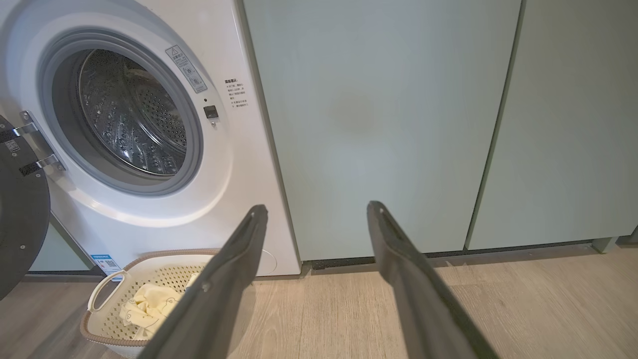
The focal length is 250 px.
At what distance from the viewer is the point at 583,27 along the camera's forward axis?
0.358 m

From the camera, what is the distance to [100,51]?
45.9cm

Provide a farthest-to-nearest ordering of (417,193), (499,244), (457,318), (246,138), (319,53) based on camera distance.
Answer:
(499,244) → (417,193) → (246,138) → (319,53) → (457,318)

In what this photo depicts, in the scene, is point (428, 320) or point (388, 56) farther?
point (388, 56)

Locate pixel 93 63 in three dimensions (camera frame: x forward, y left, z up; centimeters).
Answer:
(48.2, 46.4, 23.7)

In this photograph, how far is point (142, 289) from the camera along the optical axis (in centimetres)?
57.4

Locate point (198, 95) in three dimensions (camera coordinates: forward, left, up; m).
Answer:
(0.449, 0.222, 0.152)

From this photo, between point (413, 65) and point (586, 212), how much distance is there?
564mm

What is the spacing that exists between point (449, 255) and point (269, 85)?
60.6 cm

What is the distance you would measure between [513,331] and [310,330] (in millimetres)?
448

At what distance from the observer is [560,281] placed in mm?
590

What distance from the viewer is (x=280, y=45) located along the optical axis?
0.385m

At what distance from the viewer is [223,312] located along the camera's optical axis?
7.4 cm

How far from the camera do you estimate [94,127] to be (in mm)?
565

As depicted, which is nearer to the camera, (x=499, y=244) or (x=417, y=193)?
(x=417, y=193)

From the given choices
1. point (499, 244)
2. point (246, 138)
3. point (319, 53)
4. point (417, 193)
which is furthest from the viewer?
point (499, 244)

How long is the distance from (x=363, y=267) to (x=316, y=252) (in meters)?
0.172

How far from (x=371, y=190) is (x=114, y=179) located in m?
0.589

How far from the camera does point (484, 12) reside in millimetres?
356

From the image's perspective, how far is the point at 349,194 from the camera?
0.531 meters

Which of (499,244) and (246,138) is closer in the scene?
(246,138)

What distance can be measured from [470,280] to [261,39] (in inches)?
28.88

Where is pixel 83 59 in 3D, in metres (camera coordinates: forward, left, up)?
(0.447, 0.452, 0.230)
